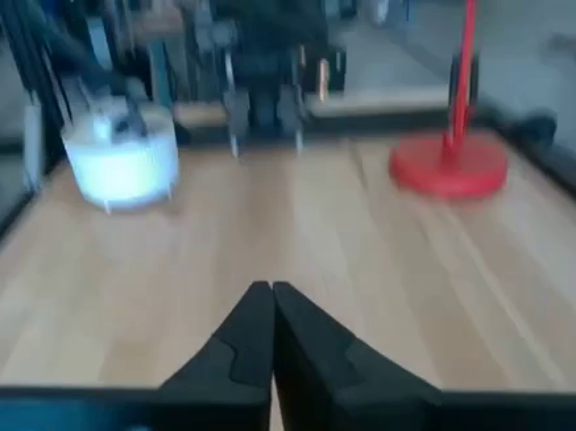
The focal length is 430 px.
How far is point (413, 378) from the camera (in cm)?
6.3
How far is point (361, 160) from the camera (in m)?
0.63
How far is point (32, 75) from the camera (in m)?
0.61
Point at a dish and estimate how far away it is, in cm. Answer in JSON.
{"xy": [119, 156], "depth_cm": 51.1}
